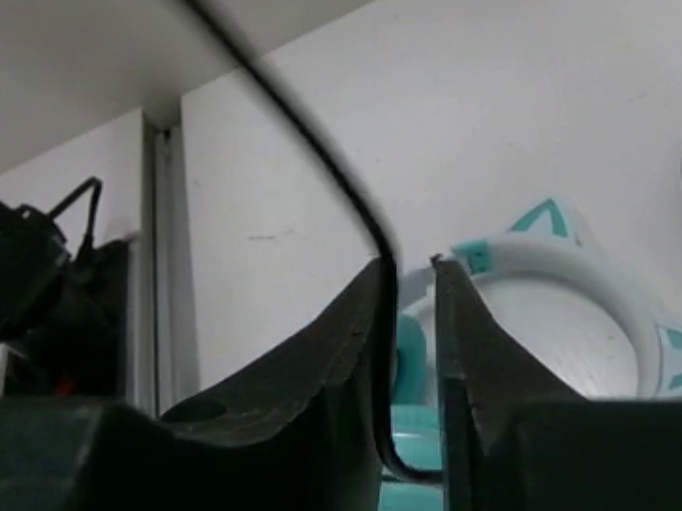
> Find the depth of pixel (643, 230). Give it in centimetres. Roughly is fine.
45cm
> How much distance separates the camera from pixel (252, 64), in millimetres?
763mm
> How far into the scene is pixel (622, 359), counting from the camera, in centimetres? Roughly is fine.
41cm
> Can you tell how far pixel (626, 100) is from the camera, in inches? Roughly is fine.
21in
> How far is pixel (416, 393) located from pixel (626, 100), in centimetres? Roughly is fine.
27cm
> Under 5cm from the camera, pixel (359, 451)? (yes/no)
no
